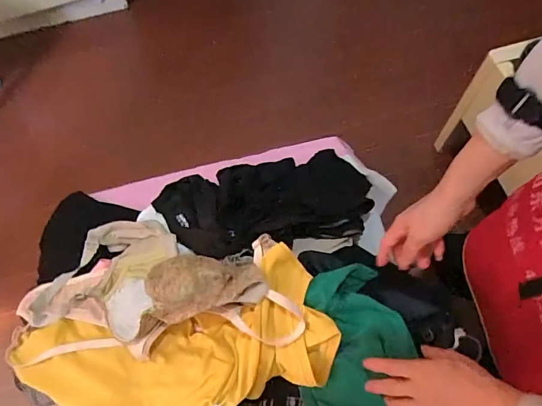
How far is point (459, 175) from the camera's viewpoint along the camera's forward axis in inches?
16.85

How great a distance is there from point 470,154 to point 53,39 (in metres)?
1.654

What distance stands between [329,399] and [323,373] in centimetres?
4.5

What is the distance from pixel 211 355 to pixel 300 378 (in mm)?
122

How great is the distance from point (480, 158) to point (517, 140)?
0.037 metres

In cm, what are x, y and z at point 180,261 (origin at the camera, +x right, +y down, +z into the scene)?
(-12.1, 7.8, 55.1)

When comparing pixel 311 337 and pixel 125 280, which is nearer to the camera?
pixel 311 337

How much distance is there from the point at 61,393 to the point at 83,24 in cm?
142.0

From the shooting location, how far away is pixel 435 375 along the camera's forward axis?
1.478 ft

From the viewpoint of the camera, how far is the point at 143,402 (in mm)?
557

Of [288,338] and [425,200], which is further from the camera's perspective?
[288,338]

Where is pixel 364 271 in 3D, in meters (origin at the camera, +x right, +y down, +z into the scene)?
(0.129, 0.095, 0.575)

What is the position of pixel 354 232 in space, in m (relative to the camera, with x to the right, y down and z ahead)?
(0.131, 0.047, 0.653)

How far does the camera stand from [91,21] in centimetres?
155.5

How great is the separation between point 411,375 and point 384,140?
0.881 meters

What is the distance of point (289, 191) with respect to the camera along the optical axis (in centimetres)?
65.5

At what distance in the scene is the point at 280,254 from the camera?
1.738 feet

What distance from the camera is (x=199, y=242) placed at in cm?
61.4

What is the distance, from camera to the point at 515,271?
62.3 centimetres

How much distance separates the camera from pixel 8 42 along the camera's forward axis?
154.8 cm

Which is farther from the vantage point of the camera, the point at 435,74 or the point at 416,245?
the point at 435,74

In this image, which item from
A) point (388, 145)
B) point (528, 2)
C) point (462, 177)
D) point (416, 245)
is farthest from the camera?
point (388, 145)

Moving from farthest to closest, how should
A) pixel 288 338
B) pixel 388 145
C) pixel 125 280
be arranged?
1. pixel 388 145
2. pixel 125 280
3. pixel 288 338
